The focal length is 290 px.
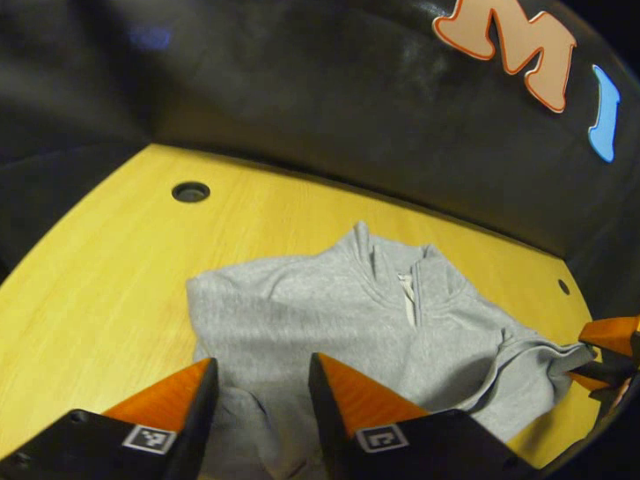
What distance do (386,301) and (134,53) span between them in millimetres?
486

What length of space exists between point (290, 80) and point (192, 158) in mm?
234

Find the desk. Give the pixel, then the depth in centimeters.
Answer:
(88,292), 20.6 centimeters

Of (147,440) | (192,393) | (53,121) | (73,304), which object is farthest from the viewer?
(53,121)

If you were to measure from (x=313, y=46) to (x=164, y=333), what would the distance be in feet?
1.24

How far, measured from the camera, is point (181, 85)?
0.30 meters

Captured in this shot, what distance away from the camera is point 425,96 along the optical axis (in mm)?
301

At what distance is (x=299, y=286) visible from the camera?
0.27 meters

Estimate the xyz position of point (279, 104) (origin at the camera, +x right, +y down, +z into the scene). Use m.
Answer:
(-0.046, -0.206, 0.335)

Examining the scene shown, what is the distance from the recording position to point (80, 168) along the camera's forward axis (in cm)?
33.0

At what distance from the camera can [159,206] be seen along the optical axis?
1.065 ft

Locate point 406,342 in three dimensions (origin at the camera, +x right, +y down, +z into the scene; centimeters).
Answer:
(9.1, 11.3, 25.8)

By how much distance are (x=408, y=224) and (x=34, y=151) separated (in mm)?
642

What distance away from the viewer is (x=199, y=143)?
0.40m

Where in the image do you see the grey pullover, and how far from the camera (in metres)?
[352, 344], 0.228 metres

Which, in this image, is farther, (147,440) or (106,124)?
(106,124)

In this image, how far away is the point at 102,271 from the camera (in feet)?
0.75

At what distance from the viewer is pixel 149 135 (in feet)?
1.25
